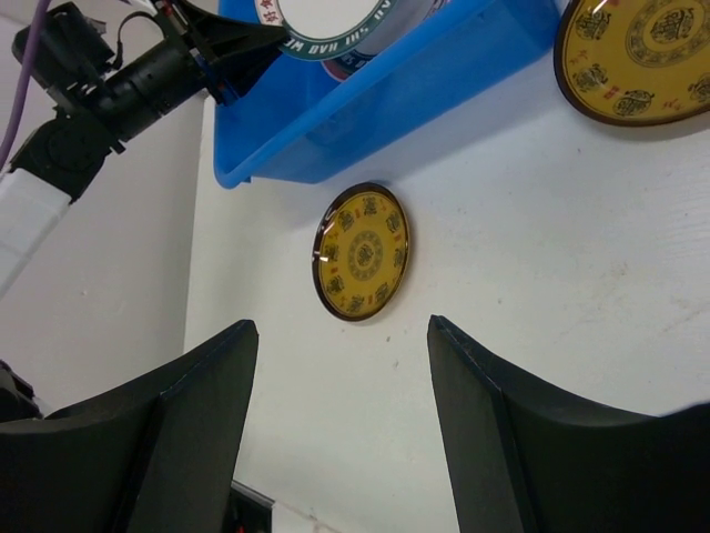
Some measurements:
Compared with the fingertips, the yellow-gold plate at (361, 247) sits off to the side by one centimetre to the right.
Along the gripper's pointing direction, the yellow-gold plate at (361, 247) lies ahead of the fingertips by twenty-five centimetres.
